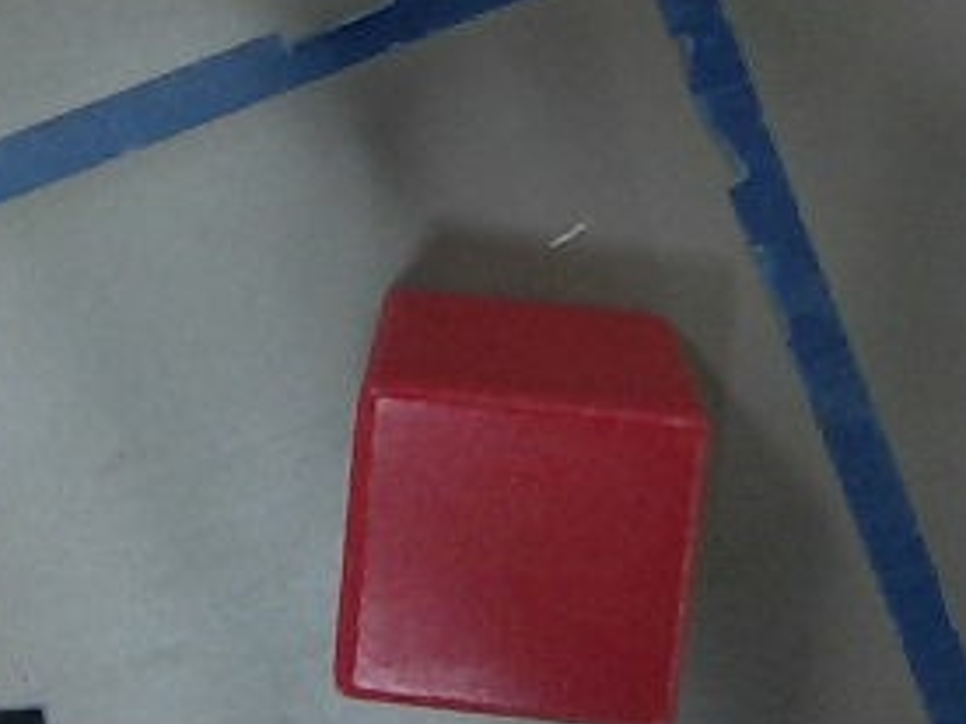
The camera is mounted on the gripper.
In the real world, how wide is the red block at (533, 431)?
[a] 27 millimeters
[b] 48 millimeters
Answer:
b
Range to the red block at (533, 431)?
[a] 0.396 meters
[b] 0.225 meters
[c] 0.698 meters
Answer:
b
